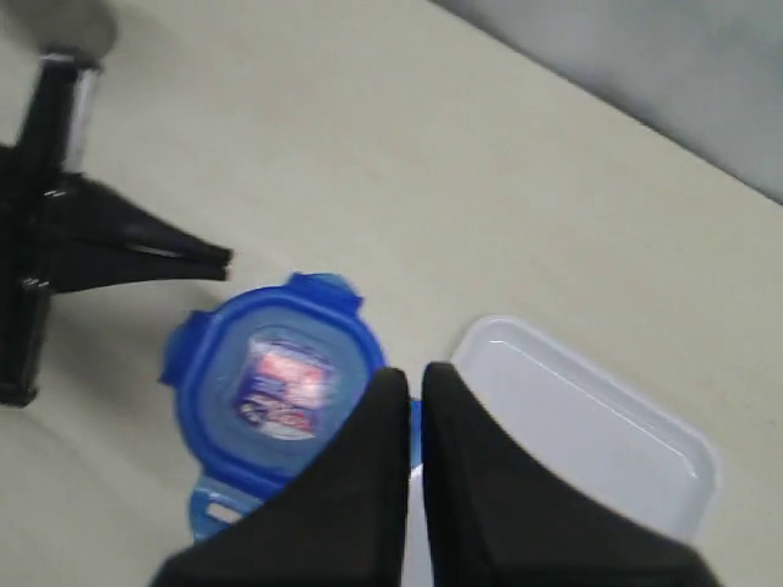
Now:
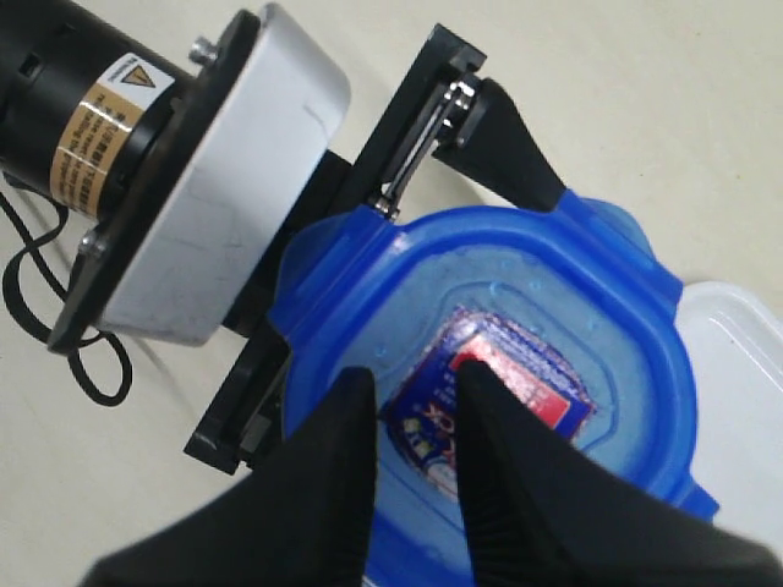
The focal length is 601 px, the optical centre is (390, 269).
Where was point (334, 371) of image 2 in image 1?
[198, 396]
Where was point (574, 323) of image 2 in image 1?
[315, 332]
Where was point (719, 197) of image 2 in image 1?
[479, 262]
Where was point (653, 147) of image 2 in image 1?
[427, 243]
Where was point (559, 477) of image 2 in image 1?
on the gripper
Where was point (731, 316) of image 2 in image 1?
[512, 335]
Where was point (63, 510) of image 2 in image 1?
out of view
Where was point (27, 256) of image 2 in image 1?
out of view
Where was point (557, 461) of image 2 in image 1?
on the gripper
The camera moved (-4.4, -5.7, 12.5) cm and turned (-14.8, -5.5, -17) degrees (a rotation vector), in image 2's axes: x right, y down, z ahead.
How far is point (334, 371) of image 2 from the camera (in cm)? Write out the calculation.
In image 1: (198, 396)
Lens distortion: small
Corrected for the turn = (198, 396) rotated by (14.8, 5.5, 17) degrees = (256, 189)
Parallax in y = 189 − 371 = -182 px
Pixels from centre = 189 − 269 = -80 px
Depth = (focal length × move down − pixels from centre × move ahead) / parallax = (601 × (-5.7) − (-80) × 12.5) / (-182) = (-3425.7 − (-1000)) / (-182) = -2425.7 / (-182) = 13.3 cm
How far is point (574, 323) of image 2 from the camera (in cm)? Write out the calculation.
In image 1: (315, 332)
Lens distortion: small
Corrected for the turn = (315, 332) rotated by (14.8, 5.5, 17) degrees = (380, 162)
Parallax in x = 380 − 574 = -194 px
Pixels from centre = 380 − 390 = -10 px
Depth = (focal length × move right − pixels from centre × move ahead) / parallax = (601 × (-4.4) − (-10) × 12.5) / (-194) = (-2644.4 − (-125)) / (-194) = -2519.4 / (-194) = 13.0 cm
